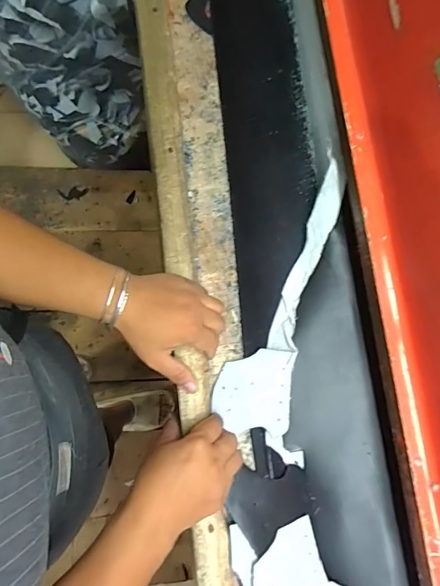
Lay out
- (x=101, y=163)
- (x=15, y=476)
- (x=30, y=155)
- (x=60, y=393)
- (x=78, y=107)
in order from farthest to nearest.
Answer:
(x=30, y=155)
(x=101, y=163)
(x=78, y=107)
(x=60, y=393)
(x=15, y=476)

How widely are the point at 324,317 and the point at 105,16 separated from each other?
825 millimetres

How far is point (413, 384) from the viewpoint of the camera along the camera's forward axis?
0.443 metres

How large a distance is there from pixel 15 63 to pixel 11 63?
0.013 meters

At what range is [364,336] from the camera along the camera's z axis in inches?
19.70

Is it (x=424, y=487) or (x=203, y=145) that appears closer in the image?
(x=424, y=487)

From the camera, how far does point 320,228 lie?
534 mm

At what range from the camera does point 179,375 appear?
0.419 meters

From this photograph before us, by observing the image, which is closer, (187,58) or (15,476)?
(15,476)

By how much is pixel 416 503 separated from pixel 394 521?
0.071 metres

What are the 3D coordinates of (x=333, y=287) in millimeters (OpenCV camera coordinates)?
(147, -7, 518)

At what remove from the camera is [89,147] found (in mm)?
1273

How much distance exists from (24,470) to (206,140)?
1.434ft

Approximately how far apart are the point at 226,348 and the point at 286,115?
1.161 ft

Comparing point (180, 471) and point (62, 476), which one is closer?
point (180, 471)

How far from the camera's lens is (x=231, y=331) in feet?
1.636

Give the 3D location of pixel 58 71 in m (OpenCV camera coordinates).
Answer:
(-0.413, -0.569, 1.020)

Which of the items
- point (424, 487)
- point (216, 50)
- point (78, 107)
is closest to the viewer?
point (424, 487)

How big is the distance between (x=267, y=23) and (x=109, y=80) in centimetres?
63.3

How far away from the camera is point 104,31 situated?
35.90 inches

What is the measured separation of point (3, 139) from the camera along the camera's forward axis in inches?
60.09

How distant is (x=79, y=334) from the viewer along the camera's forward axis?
50.60 inches

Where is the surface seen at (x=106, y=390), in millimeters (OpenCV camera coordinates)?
(-363, 314, 1278)
